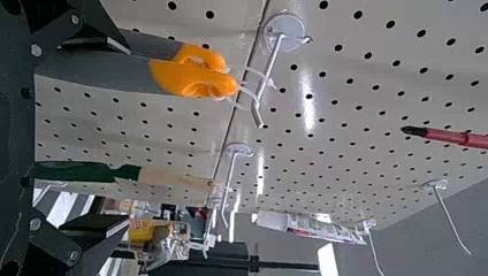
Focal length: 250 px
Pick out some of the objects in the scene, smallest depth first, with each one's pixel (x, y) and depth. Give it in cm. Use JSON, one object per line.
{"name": "orange-handled saw", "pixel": [155, 64], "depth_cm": 12.0}
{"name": "red screwdriver", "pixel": [465, 139], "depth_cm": 17.2}
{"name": "white metal hook", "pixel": [284, 31], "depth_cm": 20.8}
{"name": "white pegboard", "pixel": [75, 122], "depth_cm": 31.6}
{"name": "white pegboard", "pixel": [332, 140], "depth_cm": 32.3}
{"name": "white metal hook", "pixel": [234, 150], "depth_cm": 34.2}
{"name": "yellow package", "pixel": [140, 231], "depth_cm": 37.4}
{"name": "white metal hook", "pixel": [434, 185], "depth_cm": 39.6}
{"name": "white metal hook", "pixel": [366, 225], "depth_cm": 53.3}

